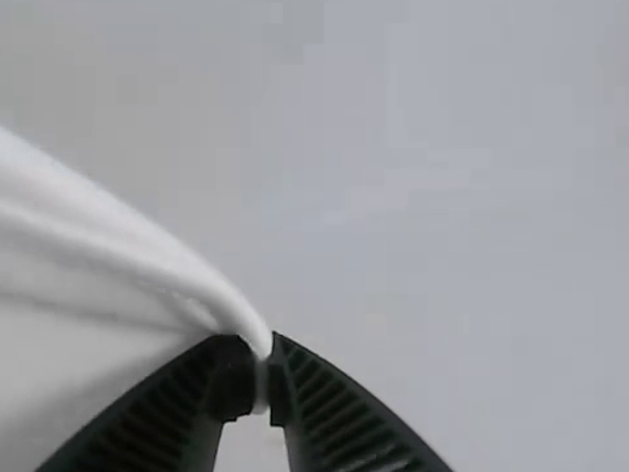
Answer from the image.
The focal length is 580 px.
1. quick q: the point at (105,468) under 7 inches from the cam? (Y/N)
Y.
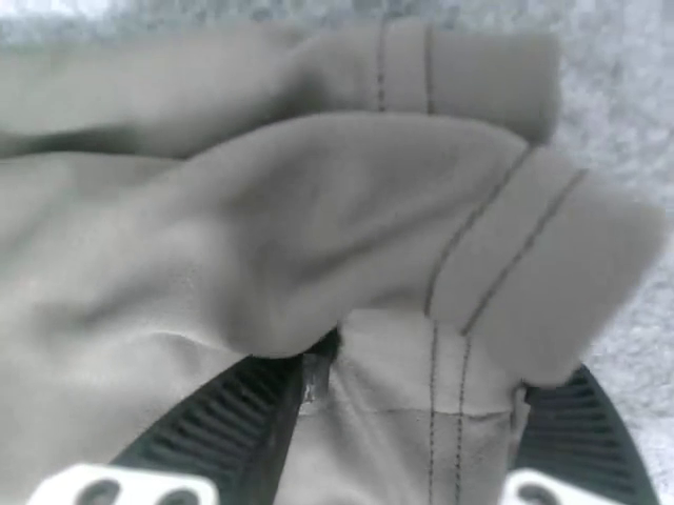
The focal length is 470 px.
2. quick q: the point at (486,93) under 2 inches from the cam? (Y/N)
N.
